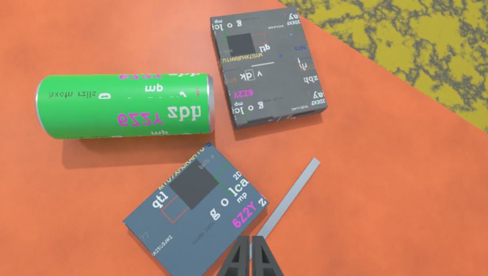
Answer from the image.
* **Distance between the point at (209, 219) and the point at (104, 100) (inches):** 5
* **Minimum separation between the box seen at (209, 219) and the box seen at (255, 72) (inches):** 1
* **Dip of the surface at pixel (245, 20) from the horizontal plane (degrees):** 0
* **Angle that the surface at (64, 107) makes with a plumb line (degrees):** 69
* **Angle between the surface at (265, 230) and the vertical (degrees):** 89
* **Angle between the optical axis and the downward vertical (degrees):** 15
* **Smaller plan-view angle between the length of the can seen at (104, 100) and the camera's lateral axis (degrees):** 4
